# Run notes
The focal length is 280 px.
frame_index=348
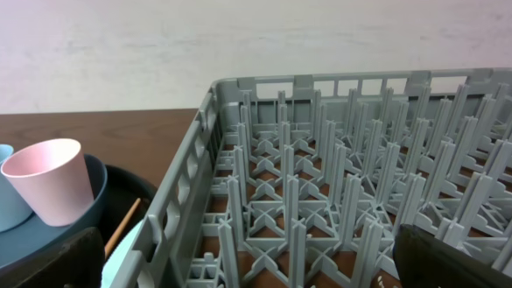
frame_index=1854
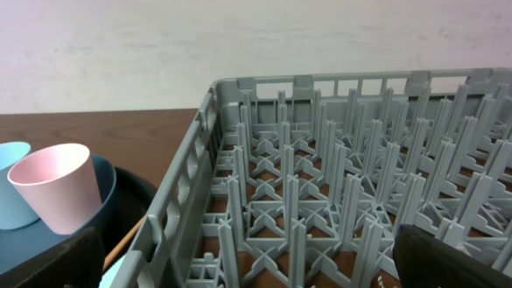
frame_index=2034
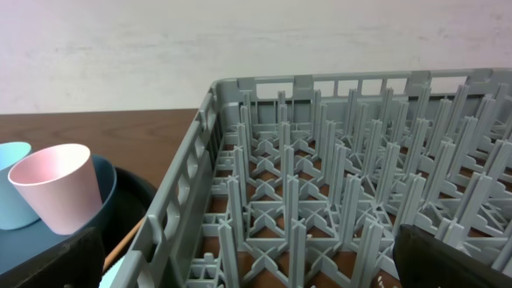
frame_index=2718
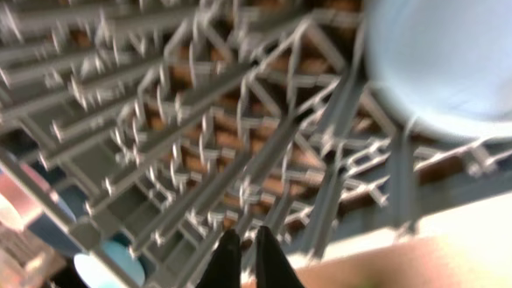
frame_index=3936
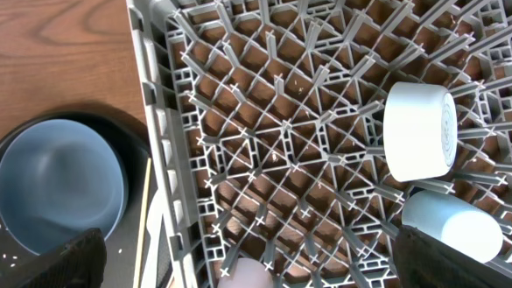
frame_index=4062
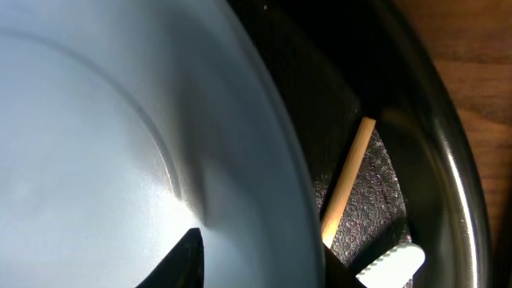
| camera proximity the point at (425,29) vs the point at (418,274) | the point at (425,29) |
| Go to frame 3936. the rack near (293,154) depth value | 400 mm |
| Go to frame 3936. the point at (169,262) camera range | 429 mm |
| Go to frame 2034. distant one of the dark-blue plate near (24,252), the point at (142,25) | the point at (142,25) |
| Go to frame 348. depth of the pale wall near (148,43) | 561 mm |
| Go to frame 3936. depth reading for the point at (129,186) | 436 mm |
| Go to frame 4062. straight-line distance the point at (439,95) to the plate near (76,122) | 121 mm |
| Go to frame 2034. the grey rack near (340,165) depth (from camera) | 317 mm |
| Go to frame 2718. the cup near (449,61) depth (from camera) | 141 mm |
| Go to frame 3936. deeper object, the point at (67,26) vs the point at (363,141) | the point at (67,26) |
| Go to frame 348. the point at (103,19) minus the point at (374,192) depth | 205 mm |
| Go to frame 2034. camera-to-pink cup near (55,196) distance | 273 mm |
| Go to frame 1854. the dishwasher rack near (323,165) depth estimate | 374 mm |
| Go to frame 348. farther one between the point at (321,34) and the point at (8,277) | the point at (321,34) |
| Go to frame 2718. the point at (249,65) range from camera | 193 mm |
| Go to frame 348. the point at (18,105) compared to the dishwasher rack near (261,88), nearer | the dishwasher rack near (261,88) |
